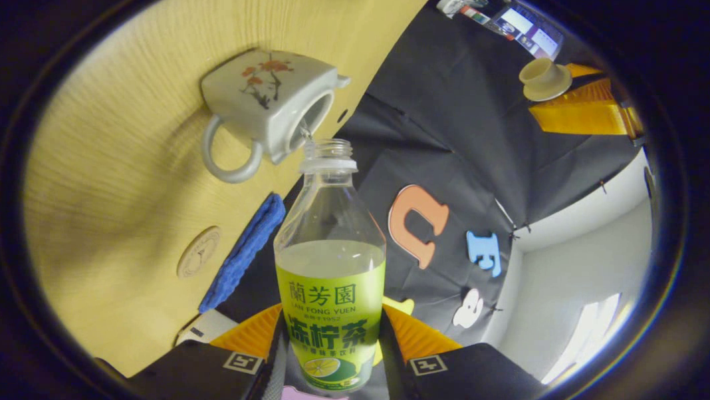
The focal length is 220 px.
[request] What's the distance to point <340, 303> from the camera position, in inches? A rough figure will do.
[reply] 3
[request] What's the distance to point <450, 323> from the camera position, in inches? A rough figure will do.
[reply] 31
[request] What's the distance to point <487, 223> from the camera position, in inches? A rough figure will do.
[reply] 43
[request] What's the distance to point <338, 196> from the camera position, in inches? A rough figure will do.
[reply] 4
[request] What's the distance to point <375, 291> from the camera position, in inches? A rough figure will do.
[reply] 4
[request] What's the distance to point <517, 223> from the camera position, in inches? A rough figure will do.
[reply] 49
